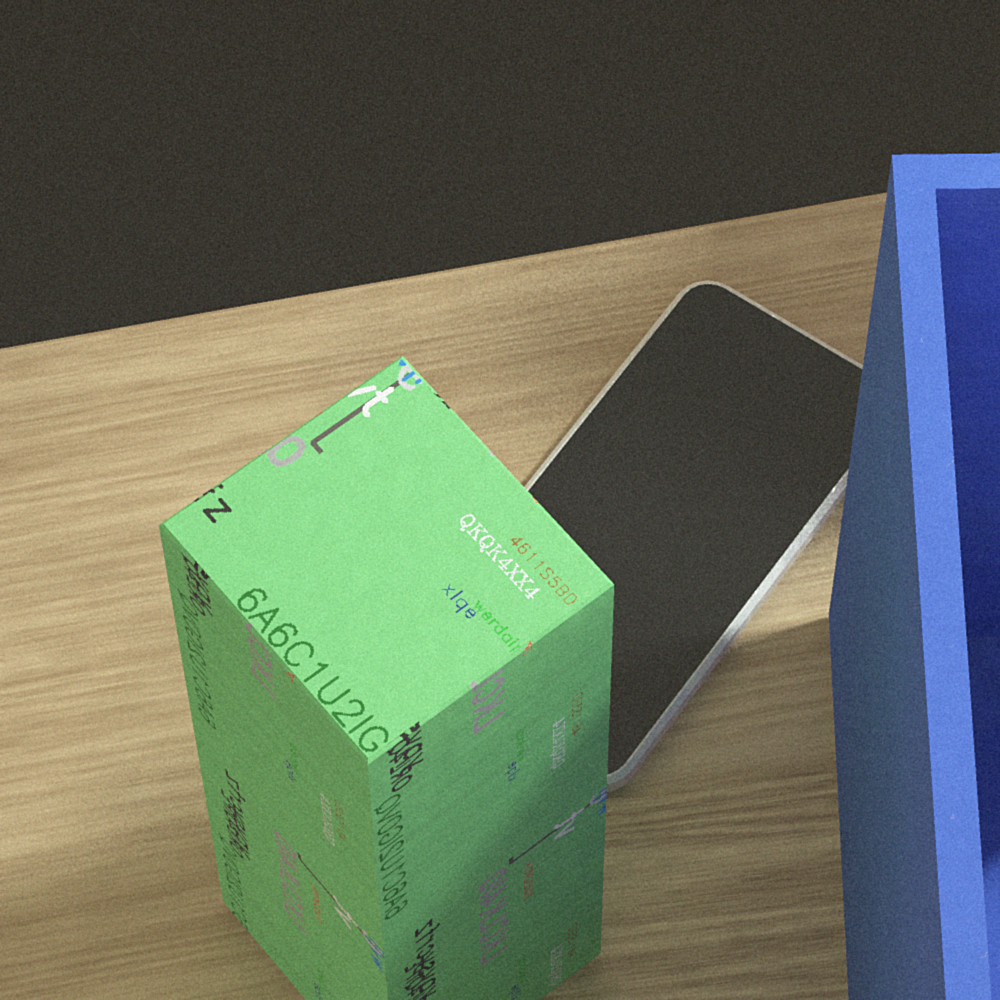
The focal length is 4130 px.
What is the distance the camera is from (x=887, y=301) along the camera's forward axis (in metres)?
0.905

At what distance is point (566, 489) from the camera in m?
1.095

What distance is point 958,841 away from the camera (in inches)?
32.04

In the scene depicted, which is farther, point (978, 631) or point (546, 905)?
point (978, 631)

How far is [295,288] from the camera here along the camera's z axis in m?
2.206

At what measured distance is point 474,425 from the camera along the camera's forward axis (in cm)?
111.3

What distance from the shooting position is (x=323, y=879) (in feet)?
3.071

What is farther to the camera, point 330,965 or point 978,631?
point 978,631

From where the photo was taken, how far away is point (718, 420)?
3.623 feet

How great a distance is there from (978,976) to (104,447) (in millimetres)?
384

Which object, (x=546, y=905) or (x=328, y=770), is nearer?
(x=328, y=770)

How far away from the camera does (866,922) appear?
38.47 inches

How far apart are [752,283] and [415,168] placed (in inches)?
44.11

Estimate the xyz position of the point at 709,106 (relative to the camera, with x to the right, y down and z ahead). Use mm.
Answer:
(115, -215, 2260)

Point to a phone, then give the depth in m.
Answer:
[698,492], 1.094 m

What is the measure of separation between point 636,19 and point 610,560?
1236mm

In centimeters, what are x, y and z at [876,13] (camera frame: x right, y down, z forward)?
(20.9, -27.0, 228.8)

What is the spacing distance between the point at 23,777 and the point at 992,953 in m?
0.252
